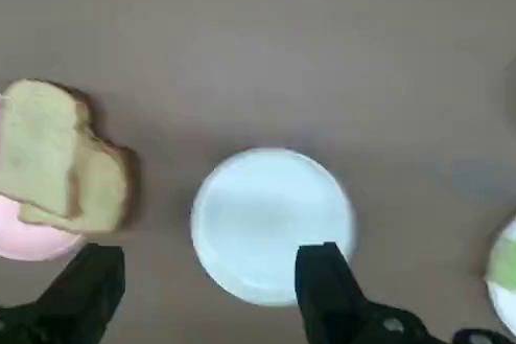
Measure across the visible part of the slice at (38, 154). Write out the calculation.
True span ≈ 13.9 cm
Opposite edges: (32, 204), (48, 84)
Apparent span = sqrt((48 - 32)^2 + (204 - 84)^2) = 121 px
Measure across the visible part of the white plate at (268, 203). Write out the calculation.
True span ≈ 18.6 cm
Opposite edges: (209, 274), (329, 172)
Apparent span = sqrt((329 - 209)^2 + (274 - 172)^2) = 157 px
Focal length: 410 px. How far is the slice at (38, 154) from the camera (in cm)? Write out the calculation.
Distance from the camera = focal length * true span / apparent span = 410 * 13.9 / 121 = 47.1 cm
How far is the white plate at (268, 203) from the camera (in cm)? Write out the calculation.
Distance from the camera = focal length * true span / apparent span = 410 * 18.6 / 157 = 48.6 cm
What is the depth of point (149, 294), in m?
0.504
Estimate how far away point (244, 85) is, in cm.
48.5
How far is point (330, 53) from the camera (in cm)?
47.8
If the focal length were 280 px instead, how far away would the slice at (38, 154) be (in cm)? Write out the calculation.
Distance from the camera = focal length * true span / apparent span = 280 * 13.9 / 121 = 32.2 cm
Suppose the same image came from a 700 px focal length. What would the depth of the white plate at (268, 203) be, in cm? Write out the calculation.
Distance from the camera = focal length * true span / apparent span = 700 * 18.6 / 157 = 82.9 cm
